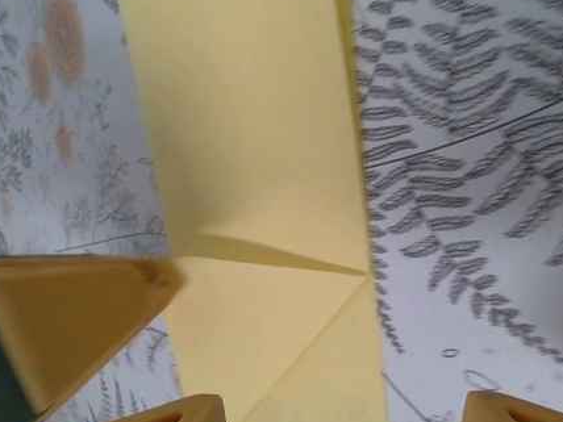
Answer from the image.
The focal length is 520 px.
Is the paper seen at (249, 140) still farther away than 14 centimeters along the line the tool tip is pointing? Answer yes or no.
no
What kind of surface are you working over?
It's a pale surface printed with grey ferns and other plant shapes.
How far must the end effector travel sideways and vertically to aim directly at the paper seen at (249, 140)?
left 2.8 centimeters and up 2.9 centimeters
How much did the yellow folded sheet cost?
I can't tell its price from here.
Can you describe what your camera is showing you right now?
A strip of pale yellow material that looks like folded paper runs down the middle of the view, with creases near its lower part. It lies on a whitish surface with a leafy print. Parts of an orange-brown gripper show at the left and bottom edges.
